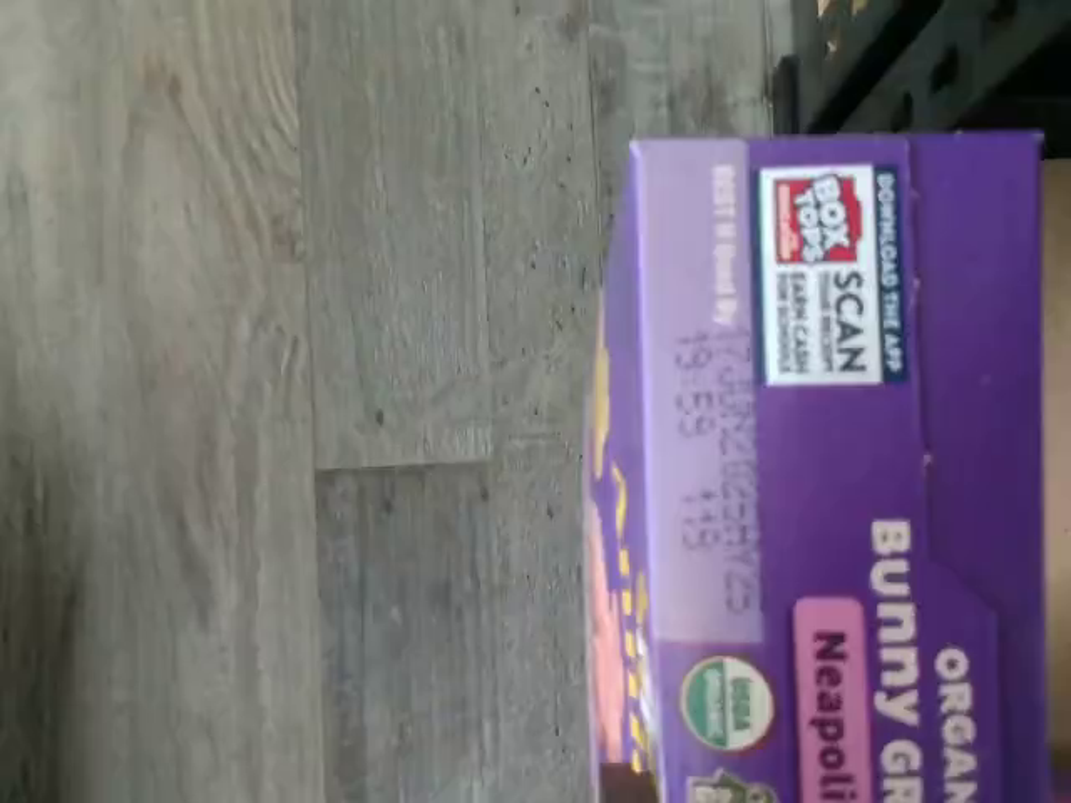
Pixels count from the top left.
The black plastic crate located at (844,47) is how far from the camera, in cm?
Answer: 38.2cm
